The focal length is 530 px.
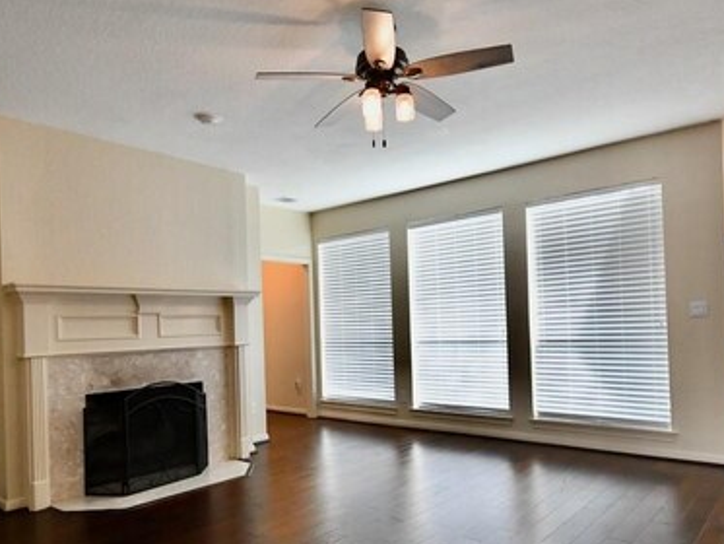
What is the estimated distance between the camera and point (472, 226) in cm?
597

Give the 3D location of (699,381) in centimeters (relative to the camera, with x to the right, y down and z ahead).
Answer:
(283, 94, 448)

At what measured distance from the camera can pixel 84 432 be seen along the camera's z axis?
3923mm

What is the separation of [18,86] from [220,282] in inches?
91.7

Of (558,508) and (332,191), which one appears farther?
(332,191)

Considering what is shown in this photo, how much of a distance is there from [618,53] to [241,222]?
11.7 ft

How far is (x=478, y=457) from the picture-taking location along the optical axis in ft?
15.9

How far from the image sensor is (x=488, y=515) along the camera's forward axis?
3.35 m

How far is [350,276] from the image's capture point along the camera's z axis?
6.97 metres

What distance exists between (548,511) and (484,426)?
2293 millimetres

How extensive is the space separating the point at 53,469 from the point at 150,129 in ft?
8.92

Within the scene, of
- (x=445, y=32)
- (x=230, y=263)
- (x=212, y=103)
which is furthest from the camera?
(x=230, y=263)

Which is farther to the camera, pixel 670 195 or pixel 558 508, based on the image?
pixel 670 195

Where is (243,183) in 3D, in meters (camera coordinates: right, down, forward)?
(-1.22, -0.88, 5.44)

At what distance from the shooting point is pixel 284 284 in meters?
7.72

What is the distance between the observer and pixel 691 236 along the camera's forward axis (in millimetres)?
4606

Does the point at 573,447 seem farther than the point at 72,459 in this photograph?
Yes

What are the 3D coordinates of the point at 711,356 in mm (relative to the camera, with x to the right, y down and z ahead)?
(2885, 720, 4433)

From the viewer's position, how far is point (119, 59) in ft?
10.3

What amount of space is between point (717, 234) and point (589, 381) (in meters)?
1.66

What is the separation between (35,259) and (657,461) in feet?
17.6

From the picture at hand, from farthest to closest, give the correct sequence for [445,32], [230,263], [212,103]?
[230,263], [212,103], [445,32]

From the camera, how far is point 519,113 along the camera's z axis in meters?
4.20
